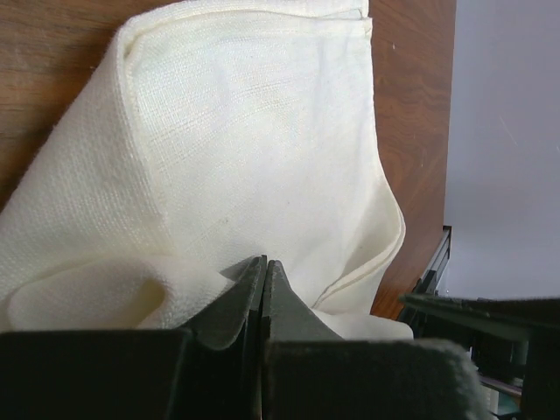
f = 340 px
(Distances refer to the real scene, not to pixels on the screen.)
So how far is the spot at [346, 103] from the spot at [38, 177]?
180 millimetres
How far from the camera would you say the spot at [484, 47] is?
602 millimetres
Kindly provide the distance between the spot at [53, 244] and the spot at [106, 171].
21 millimetres
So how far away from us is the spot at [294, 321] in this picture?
82 millimetres
